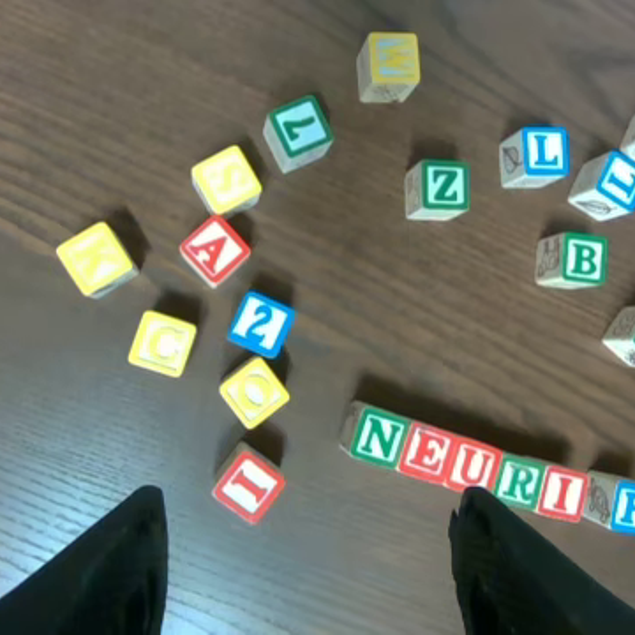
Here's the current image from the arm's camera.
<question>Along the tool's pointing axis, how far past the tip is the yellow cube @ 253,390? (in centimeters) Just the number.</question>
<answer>19.7</answer>
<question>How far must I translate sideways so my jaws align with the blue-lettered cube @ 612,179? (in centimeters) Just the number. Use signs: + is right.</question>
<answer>19.3</answer>
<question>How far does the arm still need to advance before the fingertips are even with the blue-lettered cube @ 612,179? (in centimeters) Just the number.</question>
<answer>29.0</answer>
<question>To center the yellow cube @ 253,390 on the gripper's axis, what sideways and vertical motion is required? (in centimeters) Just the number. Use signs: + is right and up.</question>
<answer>(-2.9, -10.4)</answer>
